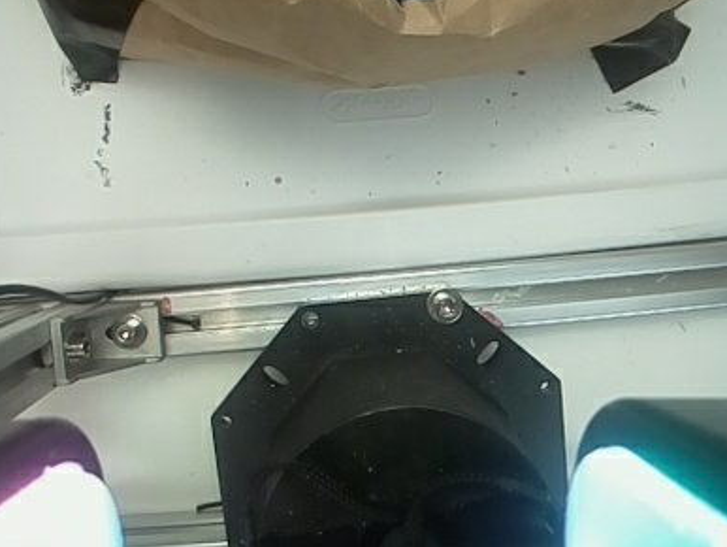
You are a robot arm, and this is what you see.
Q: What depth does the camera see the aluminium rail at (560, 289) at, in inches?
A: 11.2
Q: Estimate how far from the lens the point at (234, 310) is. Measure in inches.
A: 11.0
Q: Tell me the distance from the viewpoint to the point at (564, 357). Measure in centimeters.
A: 29.1
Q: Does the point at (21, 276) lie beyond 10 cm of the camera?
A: Yes
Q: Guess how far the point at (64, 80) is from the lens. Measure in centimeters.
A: 27.2
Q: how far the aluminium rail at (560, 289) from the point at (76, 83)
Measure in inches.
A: 9.5
